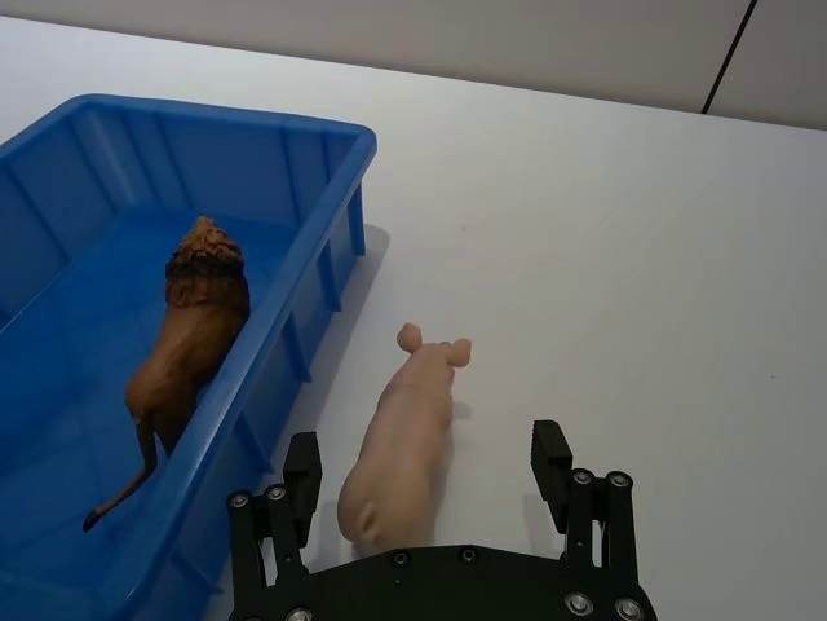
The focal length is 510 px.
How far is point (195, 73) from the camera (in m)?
0.46
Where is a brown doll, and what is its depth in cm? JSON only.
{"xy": [195, 325], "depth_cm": 19.8}
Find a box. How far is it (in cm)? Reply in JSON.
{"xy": [350, 144], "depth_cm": 26.4}
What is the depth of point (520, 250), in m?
0.31
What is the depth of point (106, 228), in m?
0.31
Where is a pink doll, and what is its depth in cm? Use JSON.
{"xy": [407, 414], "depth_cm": 17.8}
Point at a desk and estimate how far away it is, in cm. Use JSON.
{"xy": [620, 259], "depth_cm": 30.6}
